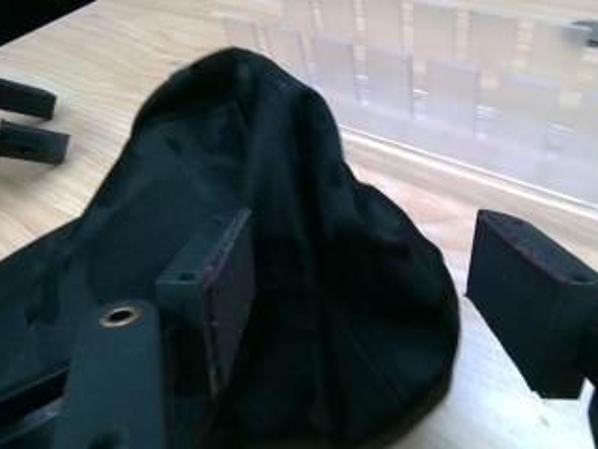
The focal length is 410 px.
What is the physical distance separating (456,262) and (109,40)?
0.437 metres

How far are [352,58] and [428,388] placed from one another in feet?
0.616

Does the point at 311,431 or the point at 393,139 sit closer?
the point at 311,431

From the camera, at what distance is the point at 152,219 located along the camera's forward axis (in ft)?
0.519

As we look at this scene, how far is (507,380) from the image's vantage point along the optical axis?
0.541ft

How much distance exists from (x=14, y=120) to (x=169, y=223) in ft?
0.976

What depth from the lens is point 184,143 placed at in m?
0.167

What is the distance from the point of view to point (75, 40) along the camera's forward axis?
46.5 cm

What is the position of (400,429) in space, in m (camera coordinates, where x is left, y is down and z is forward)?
(-0.039, 0.077, 0.150)

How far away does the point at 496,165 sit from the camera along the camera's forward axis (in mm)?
230

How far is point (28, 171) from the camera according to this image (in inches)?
12.45

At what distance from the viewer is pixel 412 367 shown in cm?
14.1

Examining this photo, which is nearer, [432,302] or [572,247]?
[432,302]

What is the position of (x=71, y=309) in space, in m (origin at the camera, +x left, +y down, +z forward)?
(0.085, 0.032, 0.159)

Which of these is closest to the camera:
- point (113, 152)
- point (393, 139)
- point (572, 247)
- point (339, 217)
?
point (339, 217)

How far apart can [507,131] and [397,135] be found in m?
0.070

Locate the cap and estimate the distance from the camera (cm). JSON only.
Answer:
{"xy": [309, 262], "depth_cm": 13.1}

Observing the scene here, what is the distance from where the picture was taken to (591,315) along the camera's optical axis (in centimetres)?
6.5
